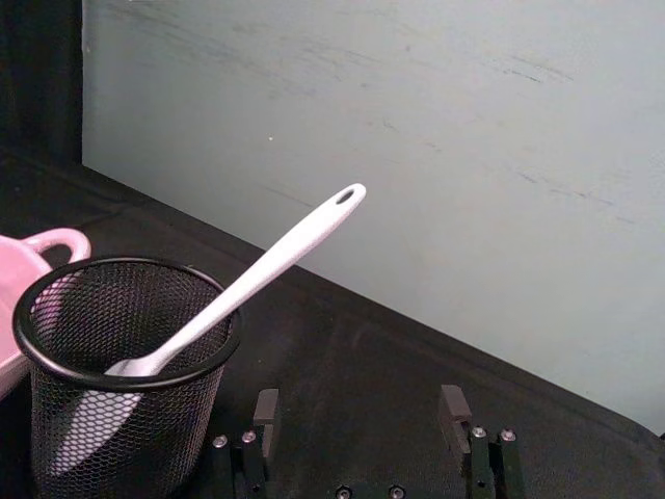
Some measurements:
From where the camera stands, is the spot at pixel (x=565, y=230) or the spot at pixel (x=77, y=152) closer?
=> spot at pixel (x=565, y=230)
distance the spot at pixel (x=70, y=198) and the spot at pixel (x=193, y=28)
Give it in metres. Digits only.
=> 0.442
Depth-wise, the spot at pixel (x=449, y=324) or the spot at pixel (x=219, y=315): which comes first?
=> spot at pixel (x=219, y=315)
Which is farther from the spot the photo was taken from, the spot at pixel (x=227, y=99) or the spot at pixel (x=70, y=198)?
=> spot at pixel (x=227, y=99)
